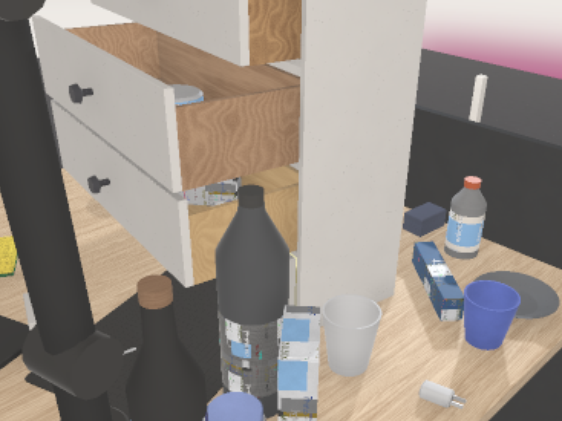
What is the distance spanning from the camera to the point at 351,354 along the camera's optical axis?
0.871 metres

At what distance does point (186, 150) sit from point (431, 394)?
1.489 ft

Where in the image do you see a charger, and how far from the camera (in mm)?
(440, 395), 833 mm

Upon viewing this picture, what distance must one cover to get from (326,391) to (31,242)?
1.481ft

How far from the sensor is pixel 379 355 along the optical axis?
93.8 cm

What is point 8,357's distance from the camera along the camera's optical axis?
92.4 cm

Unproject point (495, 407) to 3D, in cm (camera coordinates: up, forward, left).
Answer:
(-27.5, 85.2, -29.9)

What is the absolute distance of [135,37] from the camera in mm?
1169

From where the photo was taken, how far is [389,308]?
3.440 ft

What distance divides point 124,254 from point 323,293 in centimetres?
42.5

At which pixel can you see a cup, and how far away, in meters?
(349,342), 0.858 meters

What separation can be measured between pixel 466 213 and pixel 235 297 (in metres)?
0.577

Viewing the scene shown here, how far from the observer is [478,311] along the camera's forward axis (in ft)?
3.004

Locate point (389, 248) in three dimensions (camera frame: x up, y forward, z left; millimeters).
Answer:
(-63, 1029, -178)

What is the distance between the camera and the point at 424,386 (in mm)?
847

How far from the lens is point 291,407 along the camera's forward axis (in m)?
0.686
